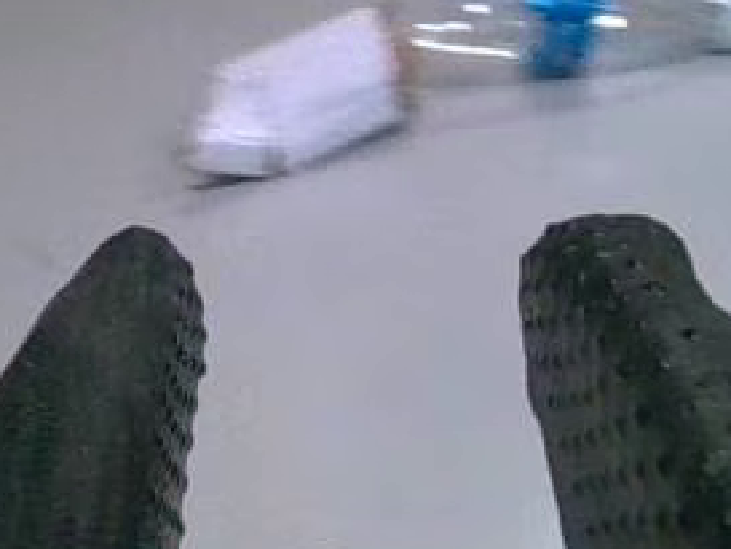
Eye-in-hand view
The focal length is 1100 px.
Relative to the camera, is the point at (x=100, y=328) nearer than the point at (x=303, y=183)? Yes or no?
Yes
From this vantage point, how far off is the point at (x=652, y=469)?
Close to 73 mm.
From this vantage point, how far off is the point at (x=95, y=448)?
Approximately 67 mm.
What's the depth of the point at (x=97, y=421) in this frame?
The camera is 69 mm from the point at (x=97, y=421).
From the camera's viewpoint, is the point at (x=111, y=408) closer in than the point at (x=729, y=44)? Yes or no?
Yes
